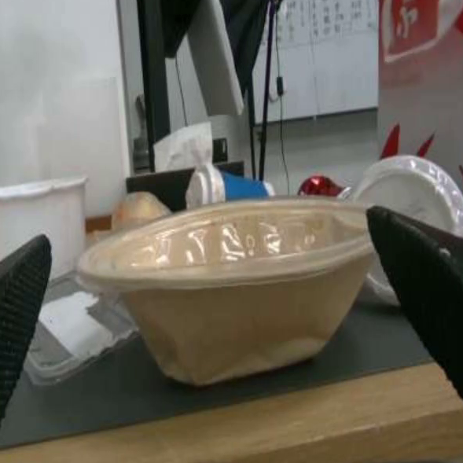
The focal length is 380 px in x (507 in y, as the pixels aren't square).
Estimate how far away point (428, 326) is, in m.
0.098
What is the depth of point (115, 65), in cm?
80.4
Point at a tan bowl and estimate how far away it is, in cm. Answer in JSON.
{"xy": [236, 289], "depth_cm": 19.7}
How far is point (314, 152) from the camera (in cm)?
308.1
